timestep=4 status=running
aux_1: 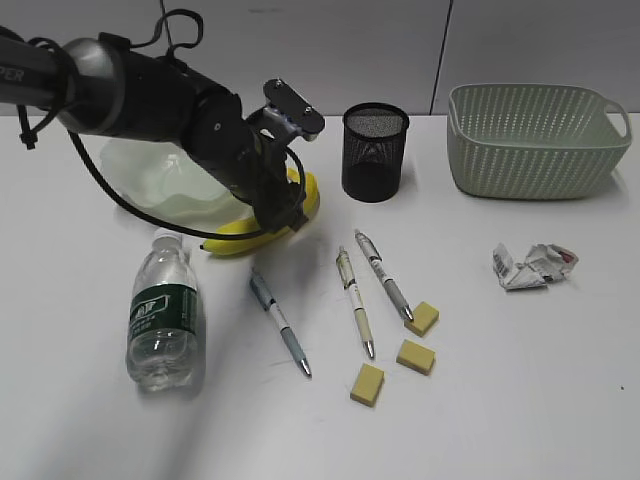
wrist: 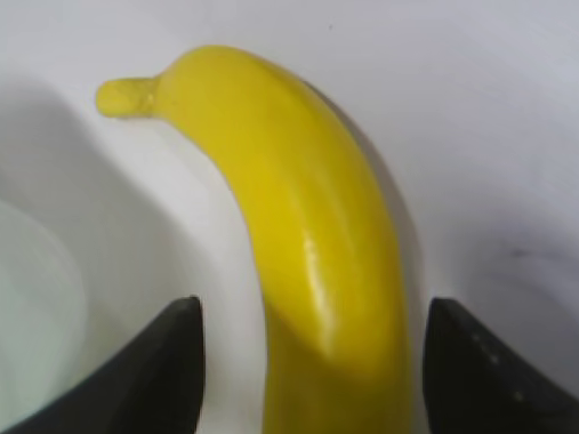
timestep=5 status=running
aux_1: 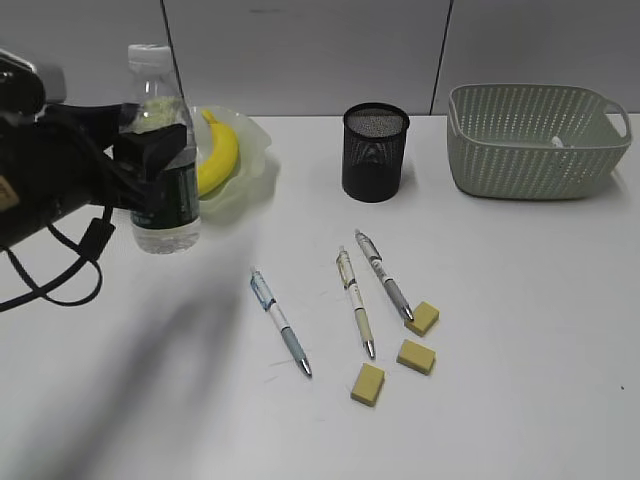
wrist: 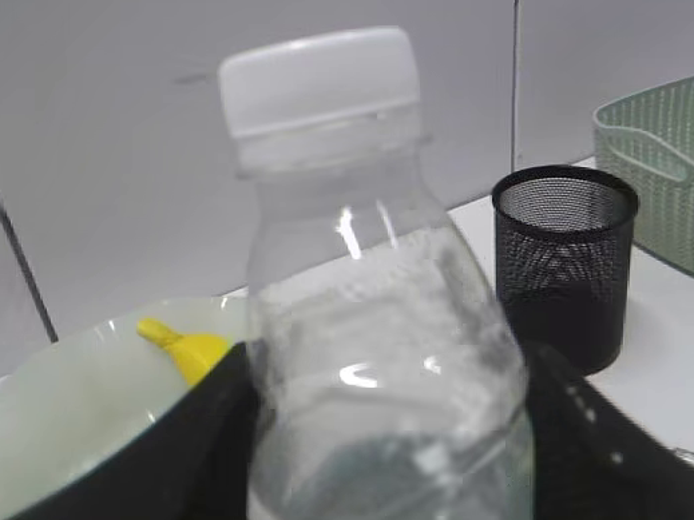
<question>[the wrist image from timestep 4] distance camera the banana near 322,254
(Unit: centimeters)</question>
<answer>12.2 centimetres</answer>
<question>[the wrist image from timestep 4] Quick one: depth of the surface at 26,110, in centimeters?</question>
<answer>19.6 centimetres</answer>
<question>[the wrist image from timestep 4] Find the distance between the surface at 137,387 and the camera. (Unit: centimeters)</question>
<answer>8.4 centimetres</answer>
